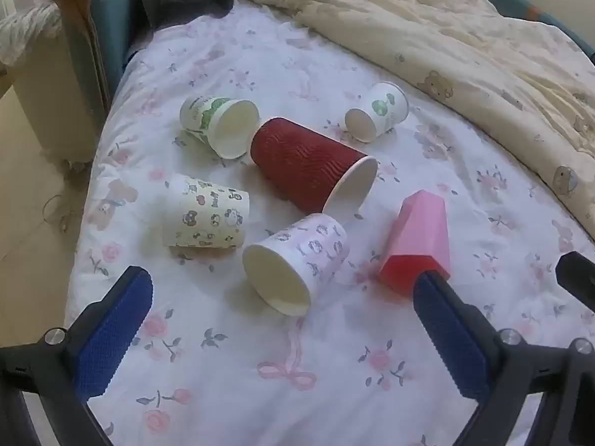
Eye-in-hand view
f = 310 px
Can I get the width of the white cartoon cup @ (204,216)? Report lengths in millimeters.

71 millimeters.

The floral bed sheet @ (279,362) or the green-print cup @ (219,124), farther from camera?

The green-print cup.

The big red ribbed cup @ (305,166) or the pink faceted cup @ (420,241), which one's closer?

The pink faceted cup.

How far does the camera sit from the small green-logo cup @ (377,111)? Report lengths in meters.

0.389 meters.

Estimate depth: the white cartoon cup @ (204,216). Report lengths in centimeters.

24.7 centimeters.

